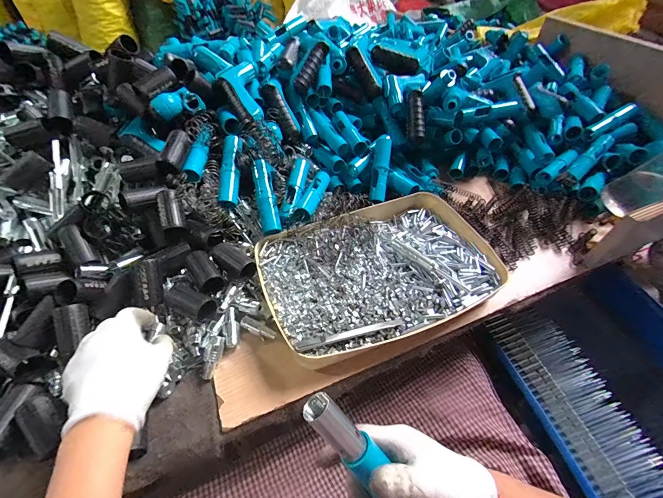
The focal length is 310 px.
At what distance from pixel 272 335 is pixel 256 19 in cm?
237.6

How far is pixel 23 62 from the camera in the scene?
51.4cm

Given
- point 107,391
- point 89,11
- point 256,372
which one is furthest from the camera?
point 89,11

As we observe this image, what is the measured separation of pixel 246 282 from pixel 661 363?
741 millimetres

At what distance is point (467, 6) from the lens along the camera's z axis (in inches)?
48.60

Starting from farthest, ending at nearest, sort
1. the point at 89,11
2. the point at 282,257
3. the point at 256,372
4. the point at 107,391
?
the point at 89,11
the point at 282,257
the point at 256,372
the point at 107,391

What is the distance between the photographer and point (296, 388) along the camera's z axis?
377 millimetres

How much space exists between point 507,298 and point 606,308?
1.014 feet

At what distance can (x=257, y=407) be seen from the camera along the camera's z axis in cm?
36.2

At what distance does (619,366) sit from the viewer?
0.577m

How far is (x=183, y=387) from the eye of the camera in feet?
1.254

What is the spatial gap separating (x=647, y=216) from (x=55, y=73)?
107.1 centimetres

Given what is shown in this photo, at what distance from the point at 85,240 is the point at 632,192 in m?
0.951

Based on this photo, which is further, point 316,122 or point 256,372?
point 316,122

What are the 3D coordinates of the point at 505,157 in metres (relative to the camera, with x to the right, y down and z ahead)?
(0.375, -0.196, 0.657)

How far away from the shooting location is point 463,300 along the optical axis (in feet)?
1.367

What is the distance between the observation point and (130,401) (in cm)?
28.2

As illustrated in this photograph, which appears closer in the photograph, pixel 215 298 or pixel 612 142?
pixel 215 298

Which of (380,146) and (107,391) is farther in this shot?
(380,146)

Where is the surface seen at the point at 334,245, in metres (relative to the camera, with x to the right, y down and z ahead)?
(0.005, -0.006, 0.485)

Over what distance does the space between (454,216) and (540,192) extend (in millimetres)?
212

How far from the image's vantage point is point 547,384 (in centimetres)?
58.6

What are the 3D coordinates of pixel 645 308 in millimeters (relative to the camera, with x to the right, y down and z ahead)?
(586, 111, 571)
